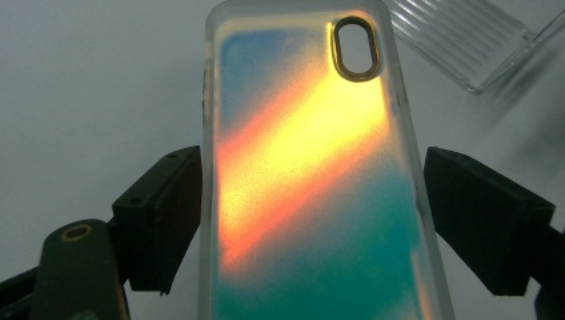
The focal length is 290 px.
Determine the distance from pixel 529,212 to pixel 175,70. [centimetres] Reply in plain English.
Answer: Looks like 18.3 cm.
How far back from the lens is pixel 416,48 in centimetres? Reply in plain English.
Answer: Its depth is about 20.8 cm.
Length of the straight line joining pixel 416,48 and pixel 411,260 in centimetres? Reply in plain English.
Answer: Roughly 17.9 cm.
Looking at this photo, is pixel 409,236 or pixel 175,70 farther from where the picture was taken? Reply in plain English.
Answer: Farther: pixel 175,70
